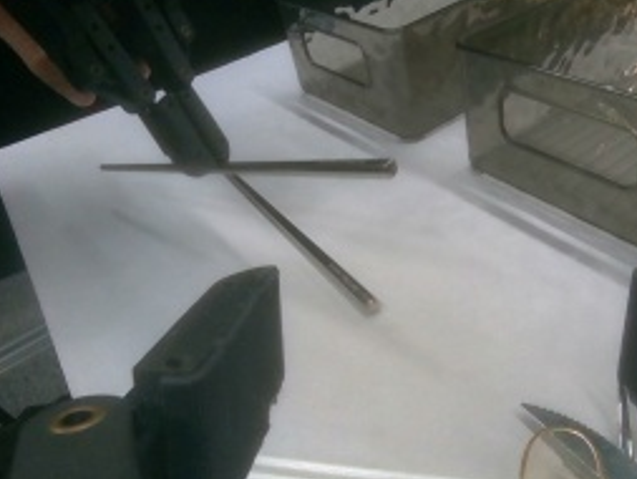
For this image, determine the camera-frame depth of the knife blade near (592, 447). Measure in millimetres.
About 170mm from the camera.
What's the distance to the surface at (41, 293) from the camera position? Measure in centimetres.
That's 33.2cm.
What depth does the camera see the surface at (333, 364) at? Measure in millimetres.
Looks like 238mm.
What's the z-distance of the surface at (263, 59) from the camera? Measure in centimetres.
The surface at (263, 59) sits about 55.5cm away.
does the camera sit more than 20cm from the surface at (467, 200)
yep
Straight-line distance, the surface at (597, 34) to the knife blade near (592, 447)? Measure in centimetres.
Just about 28.6cm.
